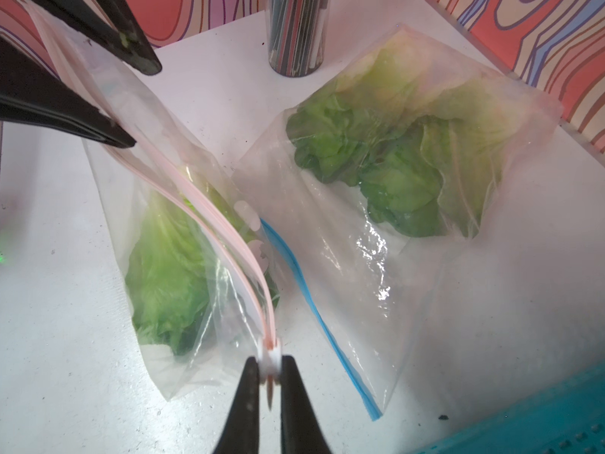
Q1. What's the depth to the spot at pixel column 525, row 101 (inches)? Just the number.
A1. 10.2

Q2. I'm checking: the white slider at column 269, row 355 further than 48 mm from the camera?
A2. Yes.

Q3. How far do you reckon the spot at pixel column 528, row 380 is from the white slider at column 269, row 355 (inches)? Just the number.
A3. 10.8

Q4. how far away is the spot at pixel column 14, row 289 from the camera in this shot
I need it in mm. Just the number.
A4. 247

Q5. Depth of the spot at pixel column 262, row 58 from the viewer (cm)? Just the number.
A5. 39.7

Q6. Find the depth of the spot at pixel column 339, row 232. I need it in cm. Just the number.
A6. 29.3

